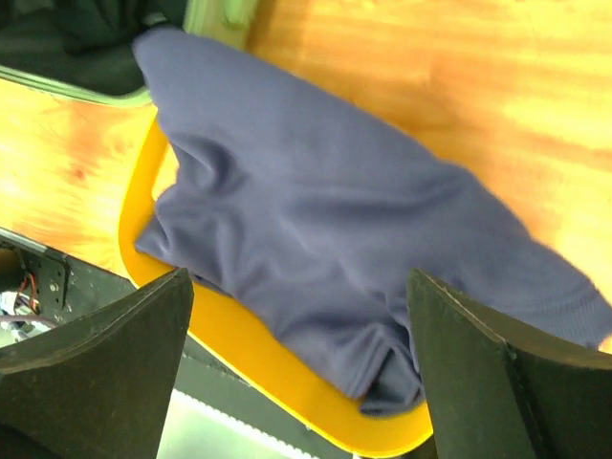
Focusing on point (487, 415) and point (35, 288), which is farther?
point (35, 288)

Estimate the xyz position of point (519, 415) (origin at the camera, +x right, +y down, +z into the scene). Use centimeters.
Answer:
(3.7, 3.2, 7.1)

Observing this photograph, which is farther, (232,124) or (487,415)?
(232,124)

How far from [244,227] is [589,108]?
0.295 meters

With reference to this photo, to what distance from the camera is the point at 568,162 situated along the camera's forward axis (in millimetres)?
331

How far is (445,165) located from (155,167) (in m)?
0.254

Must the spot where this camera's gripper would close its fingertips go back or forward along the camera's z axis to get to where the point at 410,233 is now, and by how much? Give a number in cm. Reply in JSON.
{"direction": "forward", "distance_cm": 9.5}

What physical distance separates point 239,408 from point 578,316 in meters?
0.386

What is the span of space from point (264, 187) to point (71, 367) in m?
0.269

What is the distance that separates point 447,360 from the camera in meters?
0.106

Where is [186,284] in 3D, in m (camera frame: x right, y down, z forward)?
(-0.042, 0.019, 0.143)

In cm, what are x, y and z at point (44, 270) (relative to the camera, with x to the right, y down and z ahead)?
(-37.1, 5.8, 57.1)

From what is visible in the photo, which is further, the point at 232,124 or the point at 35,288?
the point at 35,288

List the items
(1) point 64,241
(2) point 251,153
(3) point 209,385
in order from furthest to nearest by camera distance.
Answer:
(1) point 64,241 > (3) point 209,385 > (2) point 251,153

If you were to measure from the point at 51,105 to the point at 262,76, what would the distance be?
431 millimetres

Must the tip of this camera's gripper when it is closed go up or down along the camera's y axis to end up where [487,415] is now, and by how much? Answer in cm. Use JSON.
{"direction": "down", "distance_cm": 2.1}

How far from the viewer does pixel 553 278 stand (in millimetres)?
208

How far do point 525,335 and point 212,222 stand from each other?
0.311m

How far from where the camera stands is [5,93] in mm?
565

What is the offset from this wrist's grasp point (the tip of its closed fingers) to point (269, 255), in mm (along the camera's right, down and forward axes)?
(-25, 7, 223)

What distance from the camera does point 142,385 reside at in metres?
0.102

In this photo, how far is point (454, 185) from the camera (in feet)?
0.741

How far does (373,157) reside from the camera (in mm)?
240

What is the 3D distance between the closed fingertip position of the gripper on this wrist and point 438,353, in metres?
0.060

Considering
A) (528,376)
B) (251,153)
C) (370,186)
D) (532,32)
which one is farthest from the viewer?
(532,32)

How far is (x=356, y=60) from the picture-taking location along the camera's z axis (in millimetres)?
382

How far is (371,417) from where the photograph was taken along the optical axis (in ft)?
1.096
